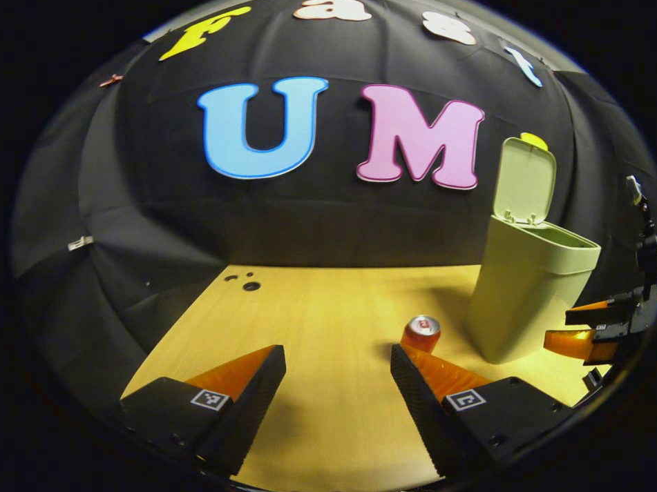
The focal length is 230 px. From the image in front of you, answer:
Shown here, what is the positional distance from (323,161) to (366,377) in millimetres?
539

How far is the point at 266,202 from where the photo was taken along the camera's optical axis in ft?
1.846

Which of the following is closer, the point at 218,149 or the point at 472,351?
the point at 472,351

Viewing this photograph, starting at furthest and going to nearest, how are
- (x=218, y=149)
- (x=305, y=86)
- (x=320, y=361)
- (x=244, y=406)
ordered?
(x=218, y=149) > (x=305, y=86) > (x=320, y=361) > (x=244, y=406)

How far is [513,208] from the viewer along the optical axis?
12.93 inches

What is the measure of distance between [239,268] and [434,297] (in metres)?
0.618

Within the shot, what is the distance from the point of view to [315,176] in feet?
1.748

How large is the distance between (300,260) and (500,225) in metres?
0.534

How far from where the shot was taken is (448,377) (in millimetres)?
89

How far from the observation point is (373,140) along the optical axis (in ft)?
1.588

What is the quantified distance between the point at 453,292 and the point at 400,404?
421 millimetres

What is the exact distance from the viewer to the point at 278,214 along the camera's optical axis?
582 millimetres

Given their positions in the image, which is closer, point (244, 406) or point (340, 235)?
point (244, 406)

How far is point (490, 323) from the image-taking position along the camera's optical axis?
318 mm

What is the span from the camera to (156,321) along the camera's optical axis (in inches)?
20.89

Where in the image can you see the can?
(421, 332)

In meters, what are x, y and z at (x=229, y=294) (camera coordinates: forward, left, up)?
(0.547, 0.270, -0.150)

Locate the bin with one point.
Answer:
(532, 286)

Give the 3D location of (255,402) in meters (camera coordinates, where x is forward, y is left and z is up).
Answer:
(0.081, 0.039, -0.091)
